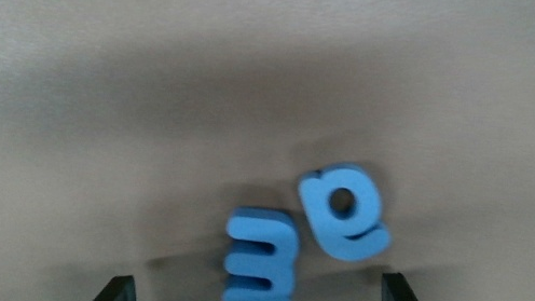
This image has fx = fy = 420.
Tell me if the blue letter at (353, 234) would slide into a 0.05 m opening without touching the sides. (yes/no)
yes
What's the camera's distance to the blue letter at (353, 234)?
I'd estimate 0.134 m.
